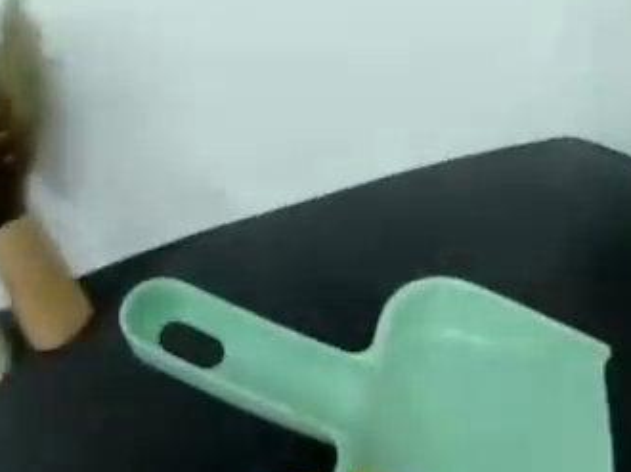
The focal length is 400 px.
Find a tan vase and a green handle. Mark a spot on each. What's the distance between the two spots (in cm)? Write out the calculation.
Tan vase: at (52, 308), depth ~ 33.1 cm
Green handle: at (293, 381), depth ~ 11.7 cm
Gap in the image plane ~ 27.3 cm
Depth gap = 33.1 - 11.7 = 21.4 cm
Total distance = sqrt(gap in the image plane**2 + depth gap**2) = sqrt(27.3**2 + 21.4**2) = 34.7 cm
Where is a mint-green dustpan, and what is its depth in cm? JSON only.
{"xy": [473, 400], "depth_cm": 14.7}
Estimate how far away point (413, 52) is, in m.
0.483
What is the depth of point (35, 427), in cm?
26.4
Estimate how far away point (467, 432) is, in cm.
13.9
